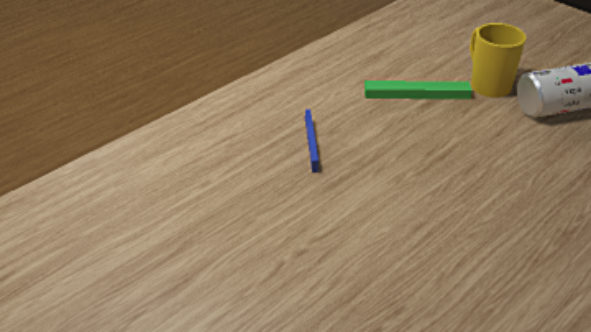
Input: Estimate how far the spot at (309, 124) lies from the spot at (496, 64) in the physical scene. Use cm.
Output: Approximately 29.6 centimeters
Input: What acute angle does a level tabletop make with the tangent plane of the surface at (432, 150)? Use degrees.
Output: Approximately 0 deg
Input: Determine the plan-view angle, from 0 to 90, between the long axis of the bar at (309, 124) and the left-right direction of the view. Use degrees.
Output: Approximately 86 deg
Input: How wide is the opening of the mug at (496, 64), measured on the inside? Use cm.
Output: Approximately 6.5 centimeters
